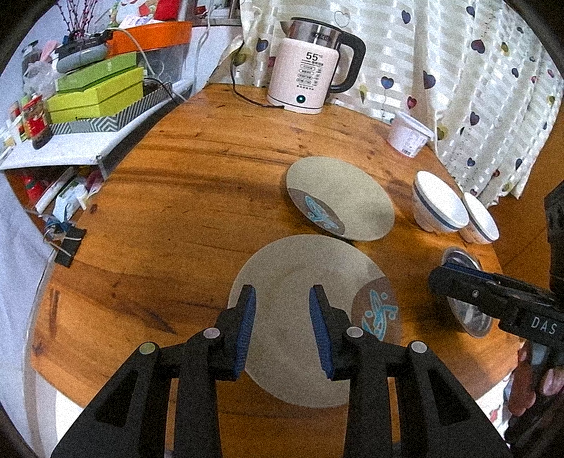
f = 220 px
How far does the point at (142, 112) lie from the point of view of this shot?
About 347 millimetres.
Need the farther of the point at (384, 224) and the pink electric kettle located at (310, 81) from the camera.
The pink electric kettle located at (310, 81).
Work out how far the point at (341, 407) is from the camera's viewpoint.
About 134 millimetres.
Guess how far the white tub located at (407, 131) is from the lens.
About 404 millimetres.
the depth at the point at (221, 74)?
About 498 millimetres.
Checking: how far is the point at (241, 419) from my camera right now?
About 118 millimetres.
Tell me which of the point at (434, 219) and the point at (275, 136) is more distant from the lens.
The point at (275, 136).
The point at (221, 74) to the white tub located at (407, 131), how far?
About 540 millimetres.
